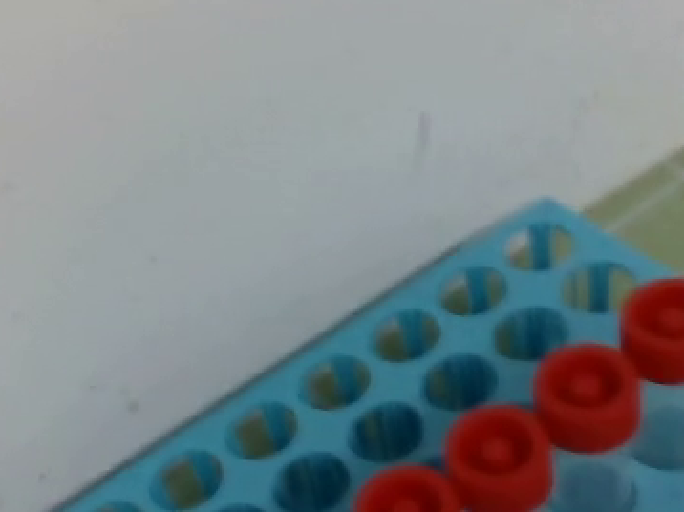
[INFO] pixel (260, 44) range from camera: 40 cm
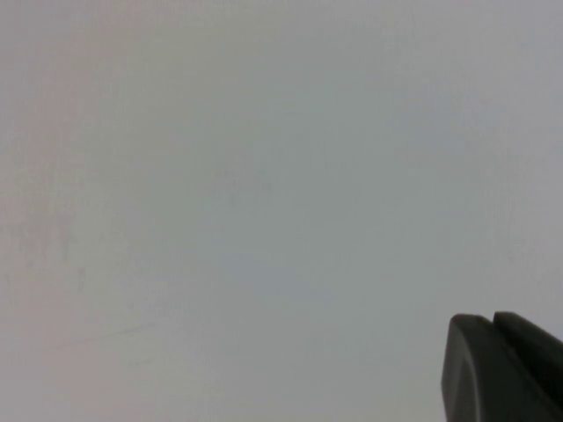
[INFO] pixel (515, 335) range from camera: 10 cm
